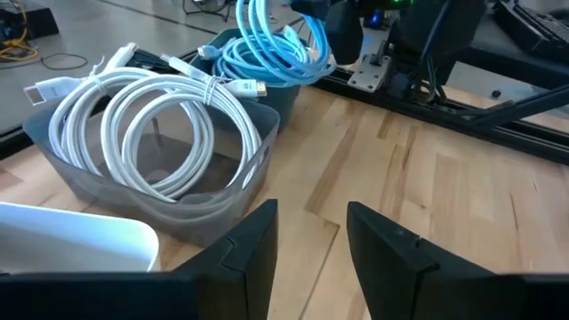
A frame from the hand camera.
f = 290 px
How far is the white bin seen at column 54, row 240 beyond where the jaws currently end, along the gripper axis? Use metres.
I'd say 0.070 m.
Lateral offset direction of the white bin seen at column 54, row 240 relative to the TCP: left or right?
From what I can see, left.
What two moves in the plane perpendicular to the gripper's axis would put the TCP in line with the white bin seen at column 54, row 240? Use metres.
It's 0.172 m left and 0.063 m down in the gripper's frame.
